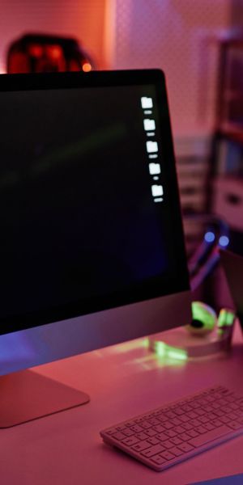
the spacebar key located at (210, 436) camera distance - 6.8 feet
